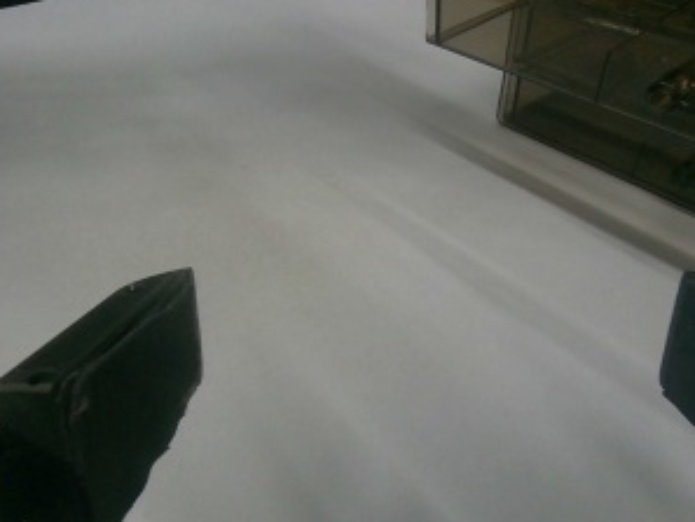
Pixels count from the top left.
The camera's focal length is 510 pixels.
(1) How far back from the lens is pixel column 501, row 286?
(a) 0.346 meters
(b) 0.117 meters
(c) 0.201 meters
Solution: (c) 0.201 meters
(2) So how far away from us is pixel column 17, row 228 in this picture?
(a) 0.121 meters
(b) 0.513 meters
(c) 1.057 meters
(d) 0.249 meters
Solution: (d) 0.249 meters
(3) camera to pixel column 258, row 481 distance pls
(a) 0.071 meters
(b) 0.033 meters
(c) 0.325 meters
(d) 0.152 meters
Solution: (d) 0.152 meters
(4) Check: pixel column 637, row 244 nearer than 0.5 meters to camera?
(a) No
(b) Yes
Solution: (b) Yes
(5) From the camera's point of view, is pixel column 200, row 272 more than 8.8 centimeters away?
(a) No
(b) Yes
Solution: (b) Yes
